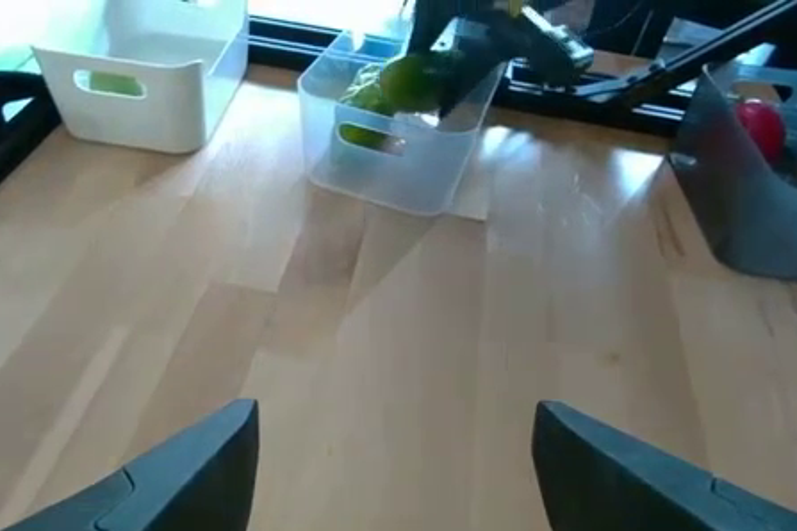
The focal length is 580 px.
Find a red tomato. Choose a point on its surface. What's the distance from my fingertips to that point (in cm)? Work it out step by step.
Where the fingertips would meet: at (395, 427), depth ≈ 11.0 cm
Red tomato: at (758, 116), depth ≈ 48.2 cm
Forward = object depth - fingertip depth = 48.2 - 11.0 = 37.2 cm
Right of the fingertips ≈ 34.1 cm
Down from the fingertips ≈ -19.6 cm
Straight-line distance = √(forward² + right² + down²) = √(37.2² + 34.1² + (-19.6)²) = 54.1 cm
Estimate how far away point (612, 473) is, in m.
0.08
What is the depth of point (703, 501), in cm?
6.5
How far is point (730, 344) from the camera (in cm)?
40.1
